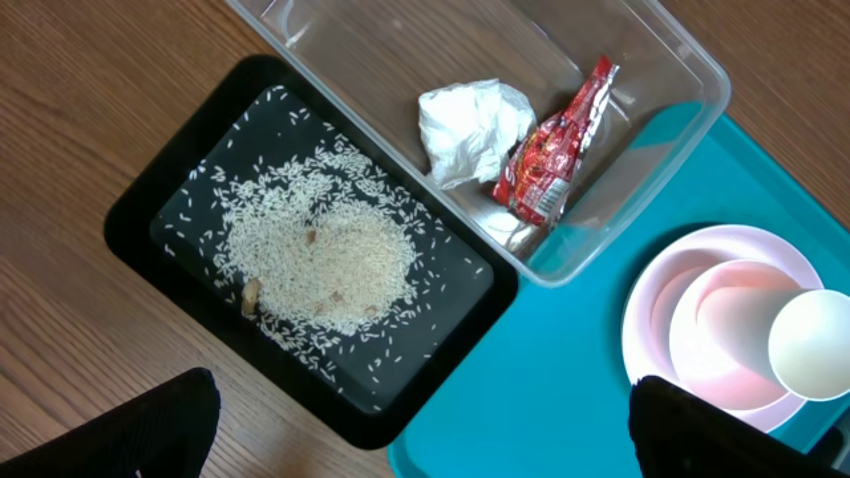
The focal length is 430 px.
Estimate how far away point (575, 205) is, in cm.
36.1
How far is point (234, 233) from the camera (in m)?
0.35
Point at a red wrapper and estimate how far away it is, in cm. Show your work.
Pixel: (558, 140)
Opposite edges: (517, 215), (617, 66)
Size in the image = √((617 - 517)² + (215 - 66)²) = 179 px
Actual size ≈ 13.2 cm
Depth = focal length × actual size / size in the image = 430 × 13.2 / 179 = 31.7 cm
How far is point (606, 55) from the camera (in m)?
0.32
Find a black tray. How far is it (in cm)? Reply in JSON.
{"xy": [146, 199], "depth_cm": 33.0}
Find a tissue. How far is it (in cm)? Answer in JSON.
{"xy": [465, 126], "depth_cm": 31.2}
